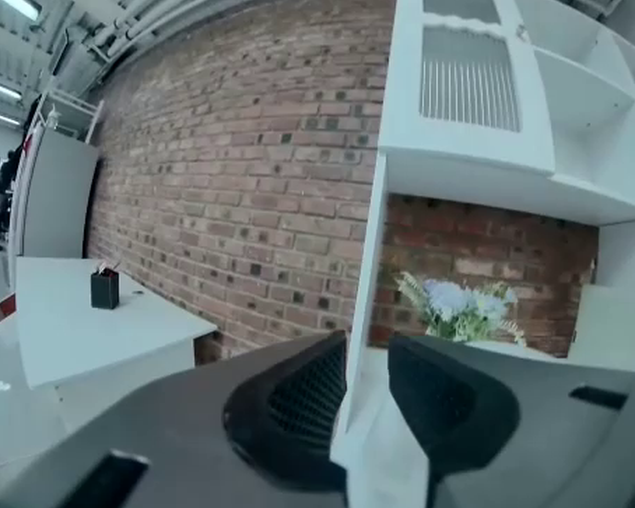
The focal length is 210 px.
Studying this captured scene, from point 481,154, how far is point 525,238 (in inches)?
18.35

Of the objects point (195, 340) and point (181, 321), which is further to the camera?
point (195, 340)

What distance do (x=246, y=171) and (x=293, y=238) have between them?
338 mm

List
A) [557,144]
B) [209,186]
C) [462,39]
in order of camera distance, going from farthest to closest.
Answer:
[209,186] > [557,144] > [462,39]

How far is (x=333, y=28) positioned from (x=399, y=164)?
3.066 feet

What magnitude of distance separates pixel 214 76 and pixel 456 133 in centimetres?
127.8

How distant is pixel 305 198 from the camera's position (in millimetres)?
708

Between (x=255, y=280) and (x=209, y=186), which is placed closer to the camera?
(x=255, y=280)

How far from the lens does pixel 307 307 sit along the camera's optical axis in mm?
715

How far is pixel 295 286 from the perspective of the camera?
2.385 feet

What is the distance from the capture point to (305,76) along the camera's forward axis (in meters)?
0.709

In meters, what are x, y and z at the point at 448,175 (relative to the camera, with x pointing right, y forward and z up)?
(0.244, 0.330, 0.146)

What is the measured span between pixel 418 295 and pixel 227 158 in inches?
34.54

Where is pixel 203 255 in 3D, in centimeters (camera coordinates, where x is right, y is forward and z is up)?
(-47.6, 87.4, -1.4)

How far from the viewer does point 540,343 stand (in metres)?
0.449

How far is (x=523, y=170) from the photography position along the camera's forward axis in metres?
0.218

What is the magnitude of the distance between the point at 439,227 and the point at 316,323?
502mm

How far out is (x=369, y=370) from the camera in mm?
558

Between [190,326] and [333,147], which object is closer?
[333,147]

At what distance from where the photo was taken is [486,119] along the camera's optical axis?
233 millimetres

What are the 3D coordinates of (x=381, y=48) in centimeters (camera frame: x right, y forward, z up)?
(21.5, 59.4, 83.2)

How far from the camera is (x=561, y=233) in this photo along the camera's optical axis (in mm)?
408

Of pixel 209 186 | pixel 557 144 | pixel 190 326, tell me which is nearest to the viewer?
pixel 557 144
